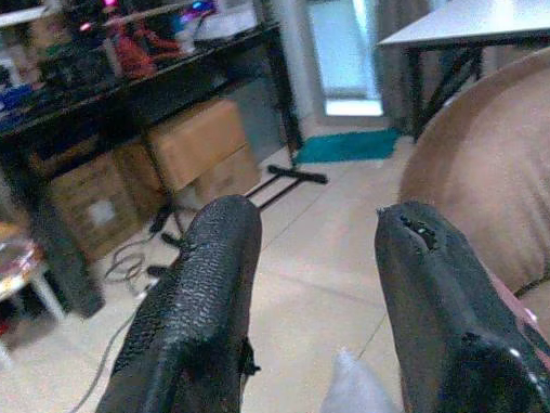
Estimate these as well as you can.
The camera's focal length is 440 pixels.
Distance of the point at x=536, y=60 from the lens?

About 71.8 cm

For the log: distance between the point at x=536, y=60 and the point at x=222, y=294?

About 83.0 cm

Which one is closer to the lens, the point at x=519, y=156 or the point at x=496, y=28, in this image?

The point at x=519, y=156

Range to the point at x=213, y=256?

About 7.1 cm

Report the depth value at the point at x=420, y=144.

About 69.9 cm

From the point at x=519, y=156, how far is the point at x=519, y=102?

About 8.9 cm

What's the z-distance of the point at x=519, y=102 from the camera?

About 67.9 cm

